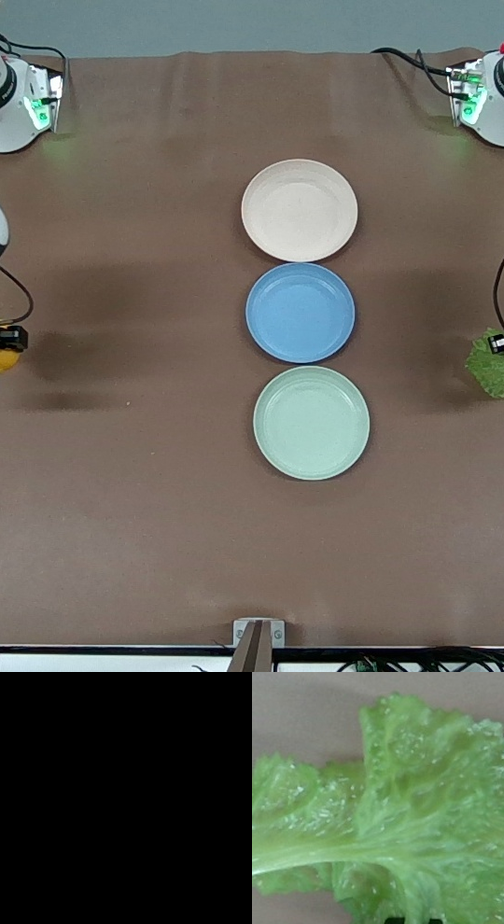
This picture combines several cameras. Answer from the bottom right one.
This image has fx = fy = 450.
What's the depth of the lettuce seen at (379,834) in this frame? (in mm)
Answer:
139
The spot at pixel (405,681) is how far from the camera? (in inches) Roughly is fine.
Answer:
8
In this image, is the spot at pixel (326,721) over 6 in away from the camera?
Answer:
Yep.
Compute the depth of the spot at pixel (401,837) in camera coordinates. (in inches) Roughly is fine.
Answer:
5
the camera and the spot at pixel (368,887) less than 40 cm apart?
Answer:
Yep.
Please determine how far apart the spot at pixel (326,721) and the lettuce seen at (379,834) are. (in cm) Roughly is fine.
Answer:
9
